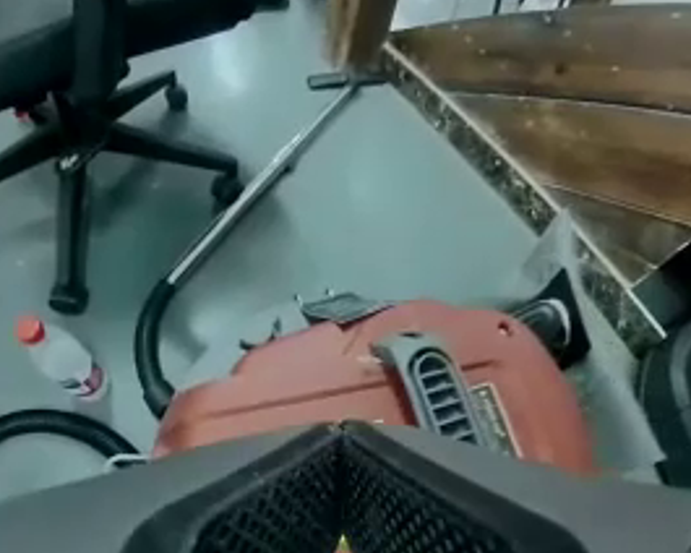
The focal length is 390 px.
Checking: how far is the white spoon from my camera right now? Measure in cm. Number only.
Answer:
white spoon not found
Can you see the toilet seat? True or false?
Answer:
false
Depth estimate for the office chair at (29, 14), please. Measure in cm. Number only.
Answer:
34.9
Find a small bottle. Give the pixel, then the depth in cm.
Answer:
(56, 356), 48.4 cm
